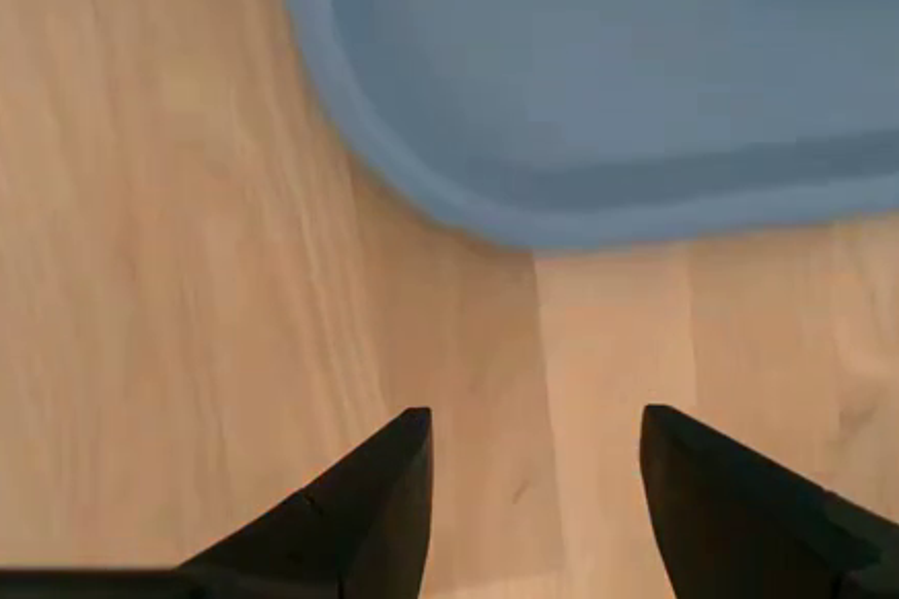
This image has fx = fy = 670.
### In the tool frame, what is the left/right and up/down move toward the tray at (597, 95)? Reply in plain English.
2.4 cm to the right and 4.9 cm up, then it's aligned.

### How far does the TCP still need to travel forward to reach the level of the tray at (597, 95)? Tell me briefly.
Still 9.5 cm.

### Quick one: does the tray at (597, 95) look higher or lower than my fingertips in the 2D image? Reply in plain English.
In the 2D image, the tray at (597, 95) appears higher than the fingertips.

